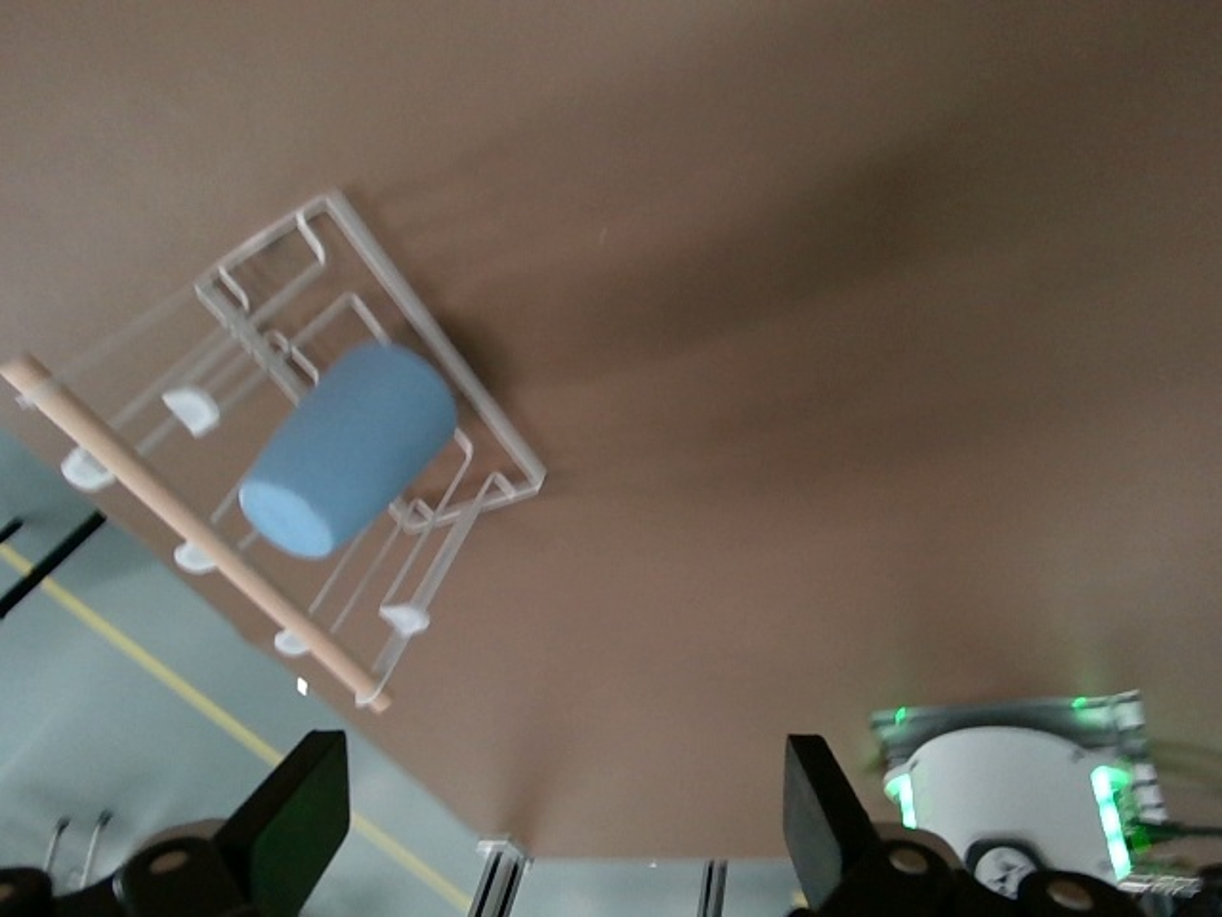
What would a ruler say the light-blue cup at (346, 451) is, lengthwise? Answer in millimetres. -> 124 millimetres
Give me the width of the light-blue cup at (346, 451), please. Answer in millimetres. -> 70 millimetres
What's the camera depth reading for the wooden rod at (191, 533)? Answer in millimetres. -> 360 millimetres
